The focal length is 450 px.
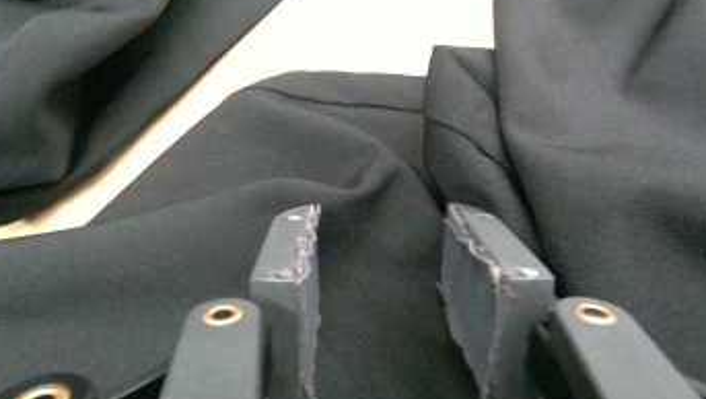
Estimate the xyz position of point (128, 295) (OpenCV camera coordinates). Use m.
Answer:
(-0.081, 0.034, 0.158)

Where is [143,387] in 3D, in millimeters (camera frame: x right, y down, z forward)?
(-30, 27, 61)

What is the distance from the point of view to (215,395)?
5.4 centimetres

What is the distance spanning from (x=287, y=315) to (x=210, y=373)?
21mm

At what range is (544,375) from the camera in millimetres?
72

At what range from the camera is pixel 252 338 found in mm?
65

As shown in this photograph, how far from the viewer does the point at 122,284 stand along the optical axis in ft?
0.519

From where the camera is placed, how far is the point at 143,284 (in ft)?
0.521

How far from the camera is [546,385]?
0.071 m

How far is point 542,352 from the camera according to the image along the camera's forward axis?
0.242 ft

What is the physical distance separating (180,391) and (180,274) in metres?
0.114

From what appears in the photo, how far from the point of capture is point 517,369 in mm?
81

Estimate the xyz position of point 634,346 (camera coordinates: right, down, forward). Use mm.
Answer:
(40, 21, 63)

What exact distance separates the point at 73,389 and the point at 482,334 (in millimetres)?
68

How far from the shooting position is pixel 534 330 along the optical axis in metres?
0.077
